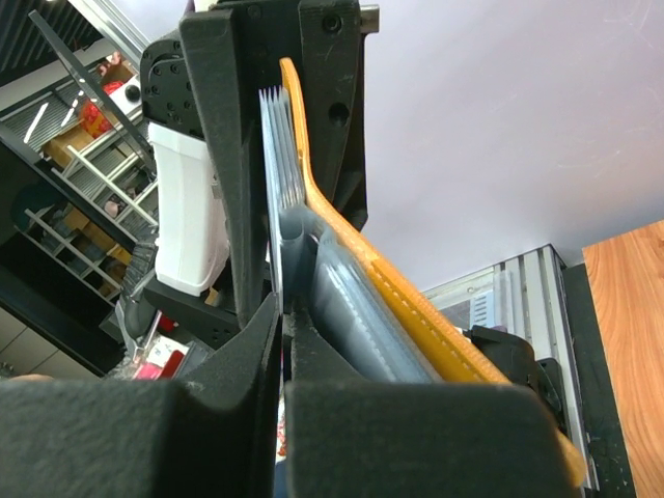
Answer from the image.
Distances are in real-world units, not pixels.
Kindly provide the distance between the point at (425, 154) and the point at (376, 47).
16.4 cm
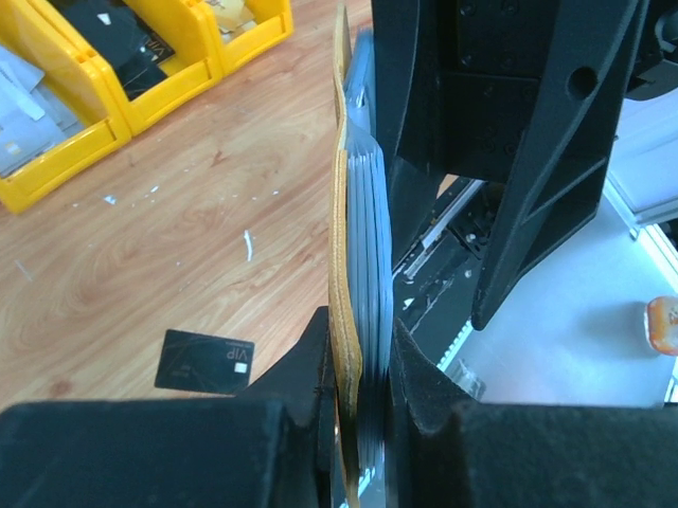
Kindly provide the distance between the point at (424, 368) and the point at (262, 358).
39.5 cm
